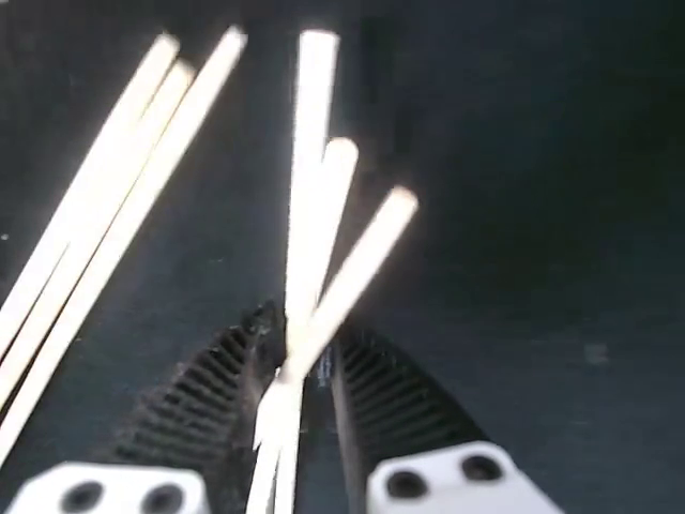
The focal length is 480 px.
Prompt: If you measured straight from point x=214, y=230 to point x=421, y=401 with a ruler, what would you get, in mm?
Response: 64

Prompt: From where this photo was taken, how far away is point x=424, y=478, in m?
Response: 0.076

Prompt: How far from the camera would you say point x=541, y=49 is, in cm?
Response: 10.3

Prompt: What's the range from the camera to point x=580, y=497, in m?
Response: 0.167

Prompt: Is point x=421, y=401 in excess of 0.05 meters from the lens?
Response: Yes.

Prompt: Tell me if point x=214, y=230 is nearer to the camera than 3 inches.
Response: No.

